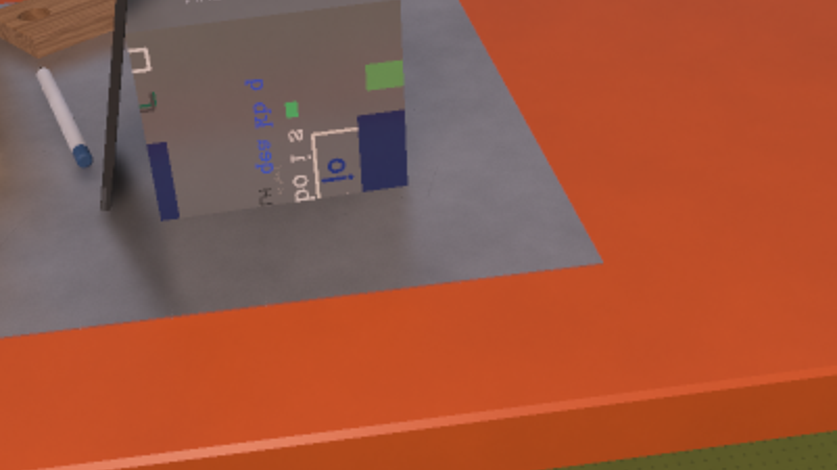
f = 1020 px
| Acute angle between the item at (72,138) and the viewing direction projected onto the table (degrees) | 27 degrees |
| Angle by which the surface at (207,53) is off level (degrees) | 90 degrees |
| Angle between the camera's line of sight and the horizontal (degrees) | 36 degrees |
